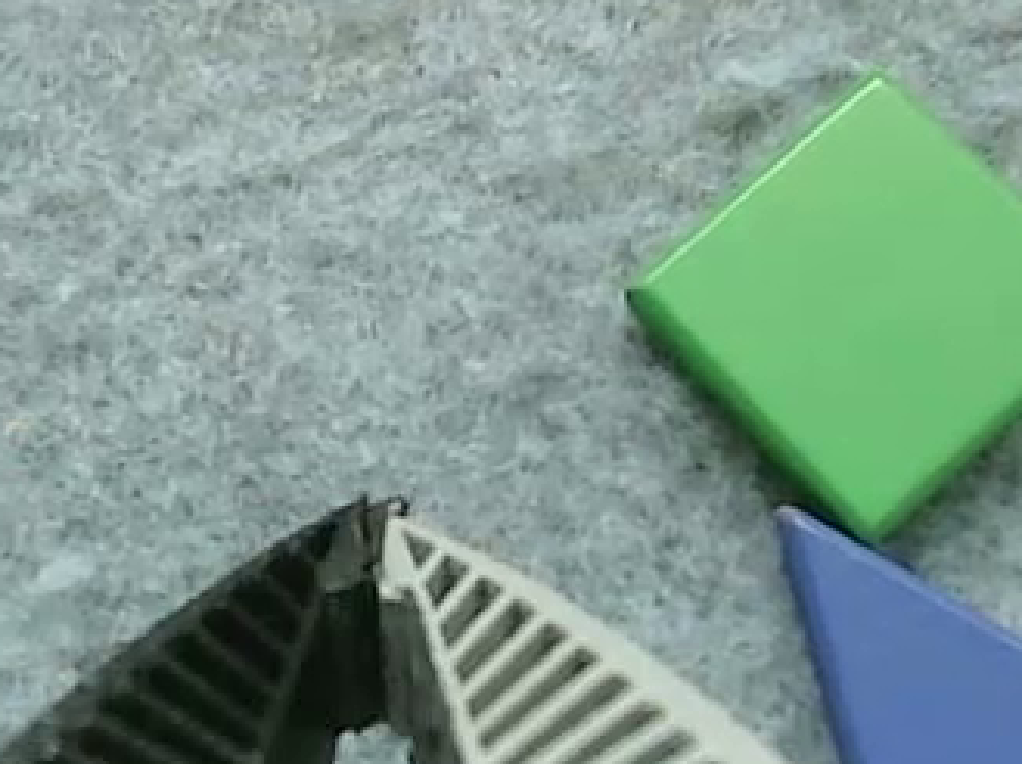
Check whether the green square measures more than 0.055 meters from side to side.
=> No
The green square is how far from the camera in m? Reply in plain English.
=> Relative to the camera, the green square sits at a depth of 0.137 meters.
